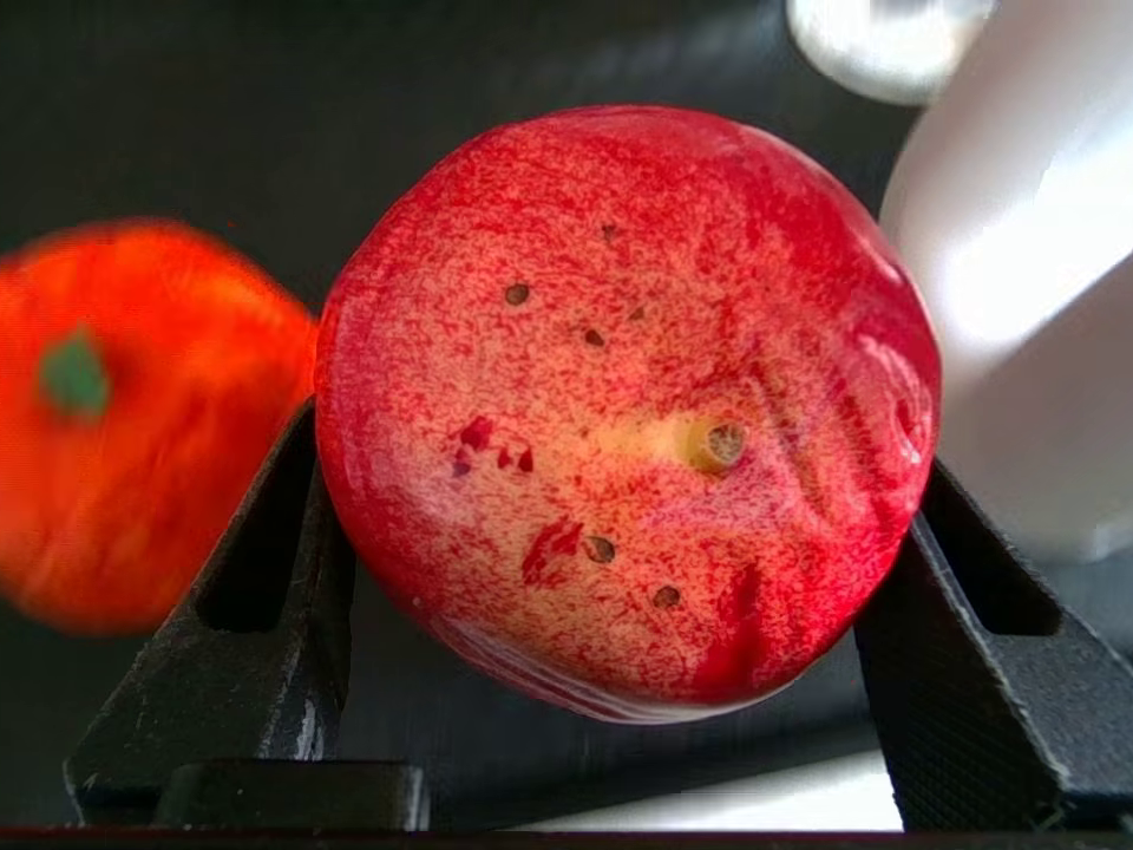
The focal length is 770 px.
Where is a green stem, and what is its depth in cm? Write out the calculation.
Pixel: (93, 412)
Edge pixels: (58, 343), (89, 421)
Apparent size = sqrt((89 - 58)**2 + (421 - 343)**2) = 84 px
Actual size ~ 1.6 cm
Distance = focal length * actual size / apparent size = 770 * 1.6 / 84 = 14.7 cm
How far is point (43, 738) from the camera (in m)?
0.18
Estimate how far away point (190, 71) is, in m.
0.22
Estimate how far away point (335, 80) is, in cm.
21.4
